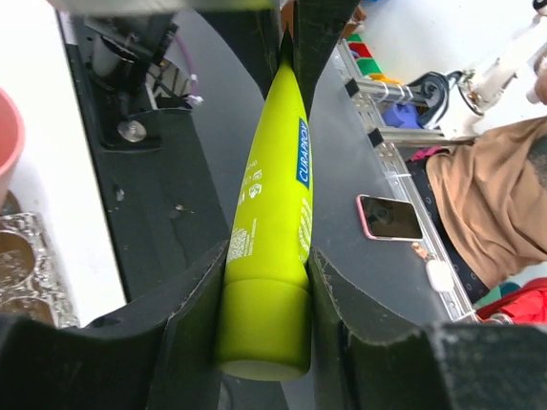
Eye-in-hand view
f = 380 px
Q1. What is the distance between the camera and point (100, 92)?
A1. Roughly 43.9 cm.

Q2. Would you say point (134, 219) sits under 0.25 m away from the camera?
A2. No.

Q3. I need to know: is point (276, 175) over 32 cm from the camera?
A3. No.

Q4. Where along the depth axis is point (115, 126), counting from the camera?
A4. Roughly 43.3 cm.

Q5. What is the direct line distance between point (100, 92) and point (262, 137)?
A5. Roughly 36.8 cm.

